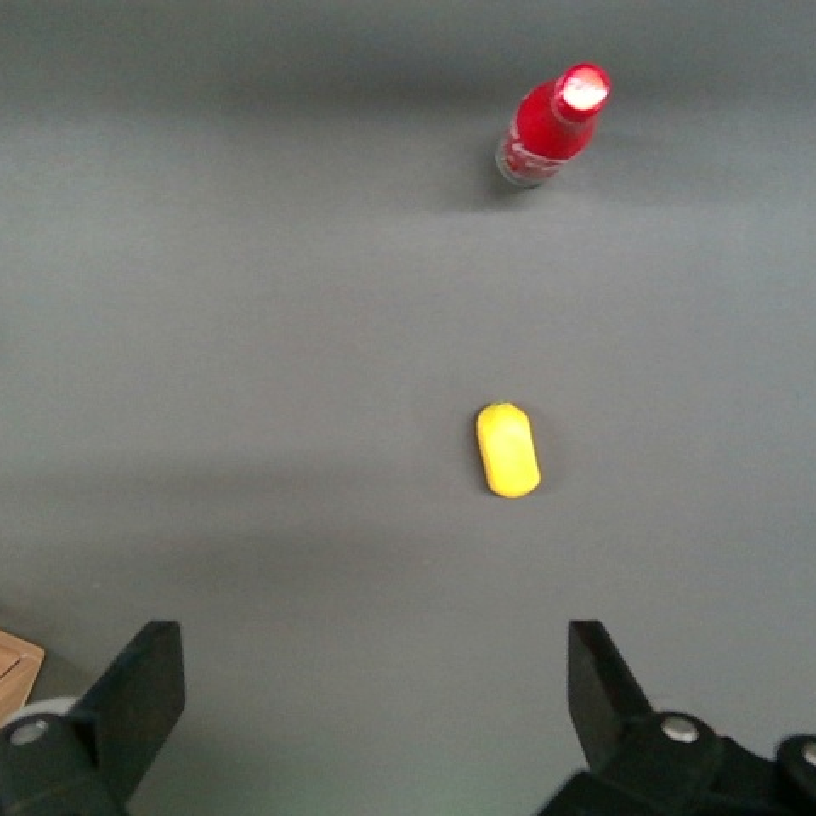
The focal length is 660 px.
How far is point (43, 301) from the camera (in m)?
0.556
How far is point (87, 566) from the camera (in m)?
0.600
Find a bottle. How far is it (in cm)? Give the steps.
Location: (555, 126)
Opposite edges: (527, 96), (581, 150)
Apparent span = √((581 - 527)² + (150 - 96)²) = 76 px
Actual span ≈ 4.8 cm
Depth = focal length × actual span / apparent span = 660 × 4.8 / 76 = 41.7 cm
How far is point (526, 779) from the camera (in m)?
0.644
